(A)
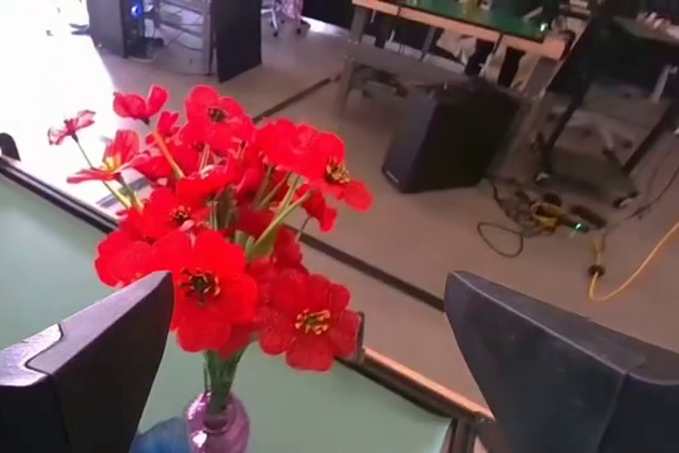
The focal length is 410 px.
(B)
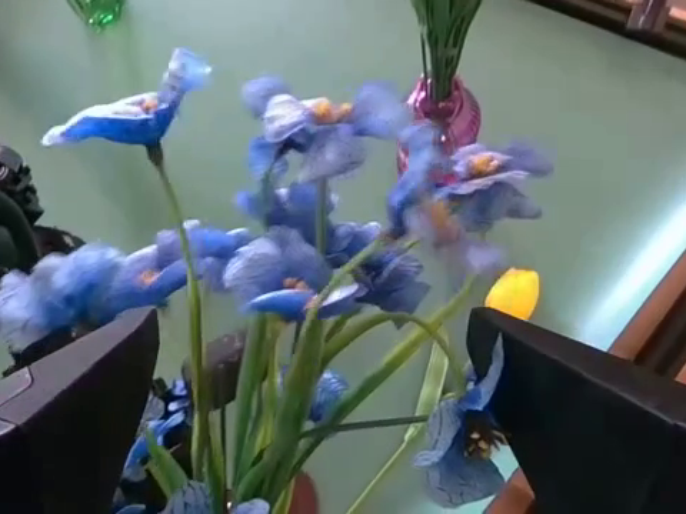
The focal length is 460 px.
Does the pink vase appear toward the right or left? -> right
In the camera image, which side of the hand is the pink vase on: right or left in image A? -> left
